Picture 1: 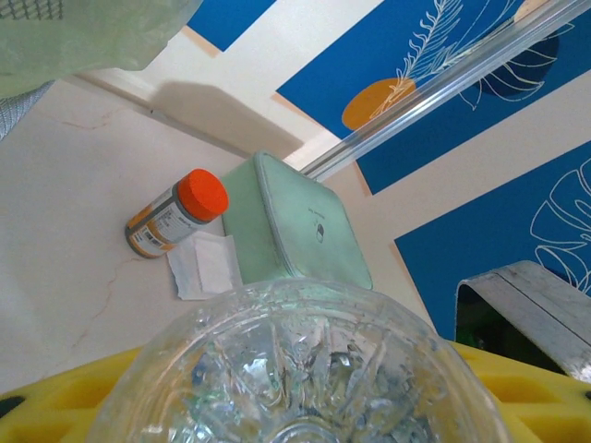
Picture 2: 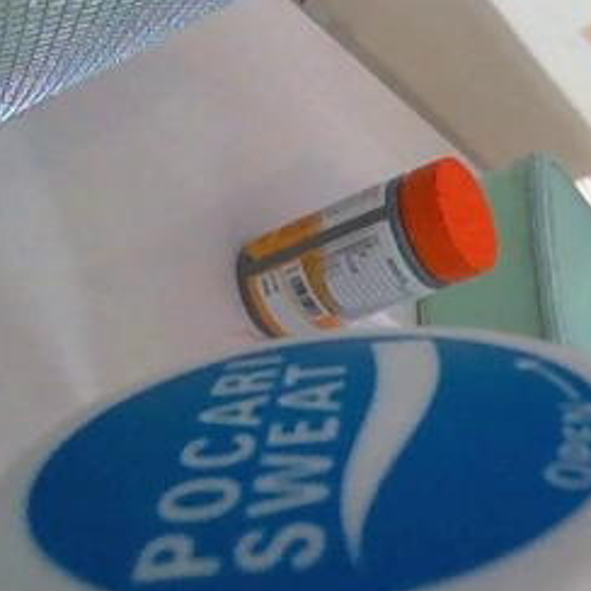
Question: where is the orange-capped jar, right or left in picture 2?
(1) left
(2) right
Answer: 2

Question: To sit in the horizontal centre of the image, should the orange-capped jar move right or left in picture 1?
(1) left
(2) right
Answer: 2

